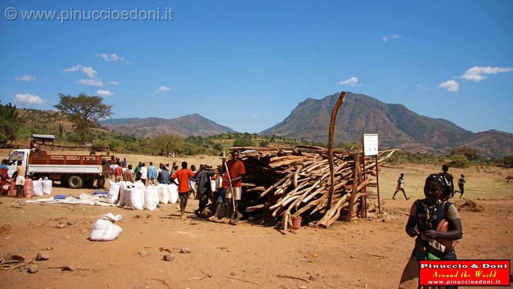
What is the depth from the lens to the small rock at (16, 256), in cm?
498.4
